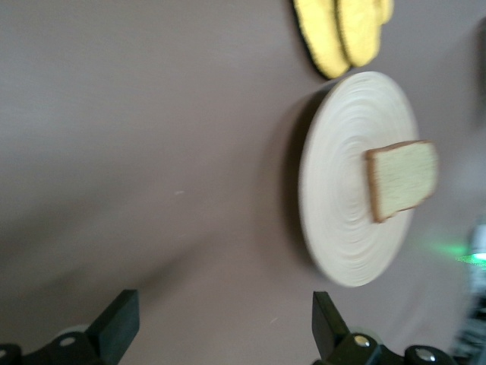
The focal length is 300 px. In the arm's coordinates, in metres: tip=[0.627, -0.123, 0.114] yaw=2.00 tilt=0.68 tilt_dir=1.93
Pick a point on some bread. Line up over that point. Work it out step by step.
Bread: at (402, 169)
Spot straight below the gripper: (146, 244)
Error right in the picture ≈ 0.397 m
Error up in the picture ≈ 0.041 m
Picture right, in the arm's axes = (cos(yaw), sin(yaw)) = (cos(2.00), sin(2.00)) = (-0.416, 0.909)
Picture up, in the arm's axes = (-sin(yaw), cos(yaw)) = (-0.909, -0.416)
Move = error right * picture right + error up * picture up = 0.397 * (-0.416, 0.909) + 0.041 * (-0.909, -0.416) = (-0.202, 0.344) m
New position = tip + move = (0.627, -0.123) + (-0.202, 0.344) = (0.425, 0.221) m
Length of the move = sqrt((-0.202)^2 + 0.344^2) = 0.399 m
Lined up to begin with (within 0.02 m)? 0.399 >= 0.02, so no
